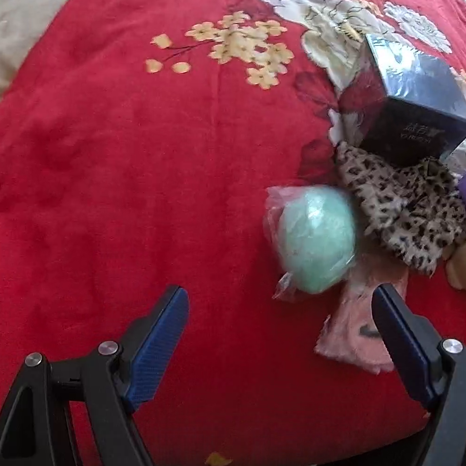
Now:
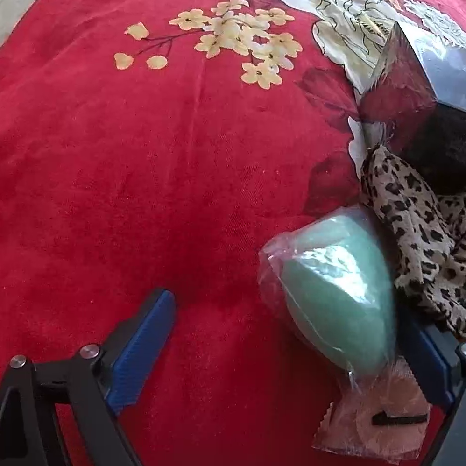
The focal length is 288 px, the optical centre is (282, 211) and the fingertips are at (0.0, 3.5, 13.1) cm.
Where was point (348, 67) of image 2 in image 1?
[330, 69]
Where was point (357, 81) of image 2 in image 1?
[337, 81]
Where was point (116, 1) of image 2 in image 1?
[138, 12]
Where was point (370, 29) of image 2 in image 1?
[350, 36]
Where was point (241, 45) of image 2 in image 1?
[246, 54]
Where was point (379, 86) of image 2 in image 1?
[352, 85]
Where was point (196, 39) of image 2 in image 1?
[209, 49]
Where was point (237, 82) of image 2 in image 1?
[244, 84]
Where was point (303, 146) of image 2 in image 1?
[294, 132]
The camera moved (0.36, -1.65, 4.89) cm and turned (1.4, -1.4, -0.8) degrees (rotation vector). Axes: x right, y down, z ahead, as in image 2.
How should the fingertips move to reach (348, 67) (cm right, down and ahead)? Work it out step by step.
Match in image 1: (330, 69)
Lens distortion: too large to triangulate
Estimated depth ≈ 17.9 cm
Right of the camera ≈ 4.6 cm
Down from the camera ≈ -10.1 cm
Offset = (right, down, depth) - fingertips = (4.6, -10.1, 17.9) - (0.0, 3.5, 13.1) = (4.6, -13.6, 4.8) cm
Between the fingers? no
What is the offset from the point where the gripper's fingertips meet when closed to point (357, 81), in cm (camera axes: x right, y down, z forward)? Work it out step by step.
Match in image 1: (337, 81)
Lens distortion: large, but it mostly cancels out here
Corrected for the turn = (337, 81) rotated by (-1.4, 1.4, 0.8) degrees = (345, 90)
Disparity in x = 345 - 357 = -12 px
Pixels from centre = 345 - 282 = 63 px
Depth = (focal length × move right - pixels from centre × move ahead) / disparity = (288 × 0.36 - 63 × 4.89) / (-12) = (103.68 - 308.07) / (-12) = -204.39 / (-12) = 17.0 cm
Right of the camera ≈ 4.9 cm
Down from the camera ≈ -8.5 cm
Offset = (right, down, depth) - fingertips = (4.9, -8.5, 17.0) - (0.0, 3.5, 13.1) = (4.9, -12.0, 3.9) cm
Between the fingers? no
